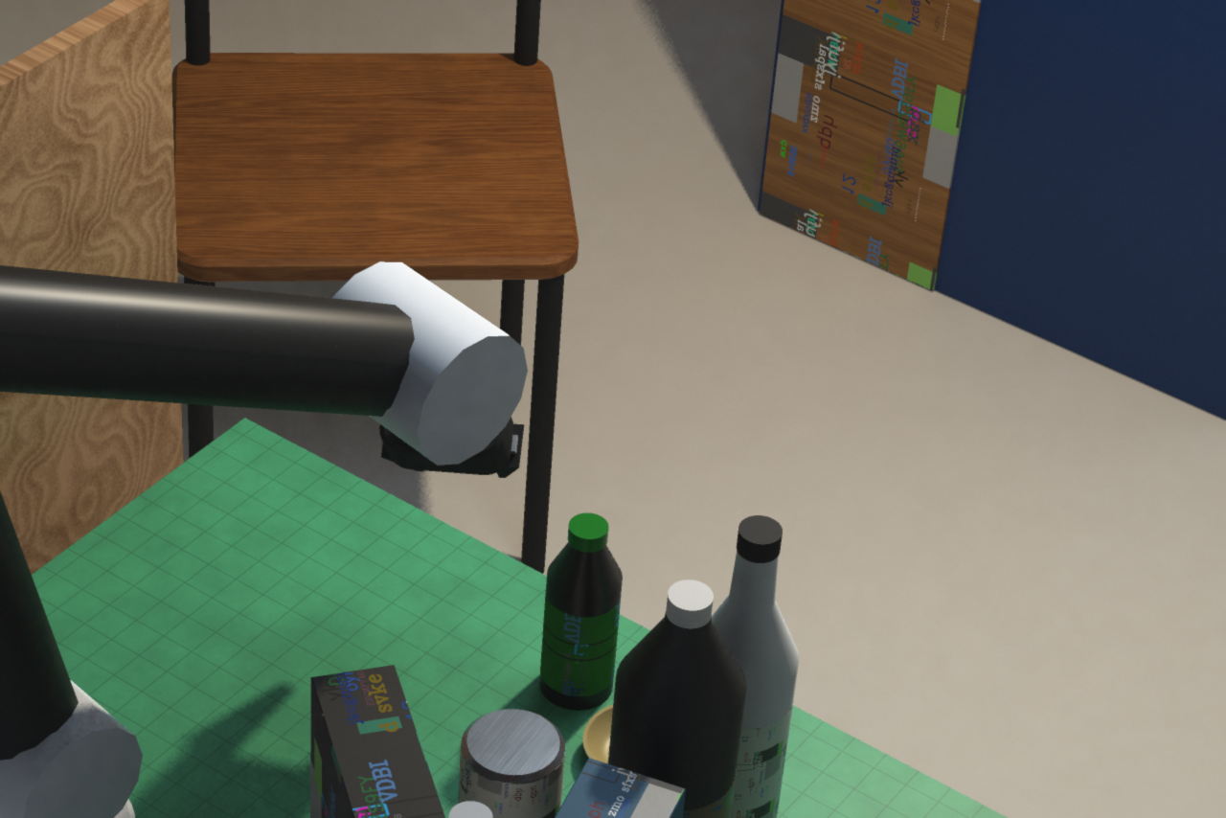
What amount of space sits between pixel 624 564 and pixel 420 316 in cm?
154.1

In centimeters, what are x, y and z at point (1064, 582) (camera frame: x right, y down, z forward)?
(53.4, 20.6, 360.0)

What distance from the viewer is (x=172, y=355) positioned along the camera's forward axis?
1.911 meters

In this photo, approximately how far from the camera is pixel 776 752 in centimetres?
215.2

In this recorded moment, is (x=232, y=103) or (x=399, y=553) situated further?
(x=232, y=103)

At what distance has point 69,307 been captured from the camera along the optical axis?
185.7cm

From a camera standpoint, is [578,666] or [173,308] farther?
[578,666]

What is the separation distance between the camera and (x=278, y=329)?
1969 mm

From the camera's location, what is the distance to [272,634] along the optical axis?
2.384m

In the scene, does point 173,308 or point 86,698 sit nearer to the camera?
point 173,308

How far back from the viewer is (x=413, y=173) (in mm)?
3366

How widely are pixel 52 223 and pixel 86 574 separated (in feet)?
0.918

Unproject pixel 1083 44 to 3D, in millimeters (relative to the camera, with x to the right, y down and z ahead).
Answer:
(573, -444, 3707)

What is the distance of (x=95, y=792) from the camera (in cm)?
209.9

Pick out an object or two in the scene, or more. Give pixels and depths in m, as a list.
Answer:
- bottle (581, 618): 2.280 m

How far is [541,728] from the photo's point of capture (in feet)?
7.107

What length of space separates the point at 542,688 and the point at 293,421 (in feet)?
4.748

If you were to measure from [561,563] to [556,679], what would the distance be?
0.106 metres
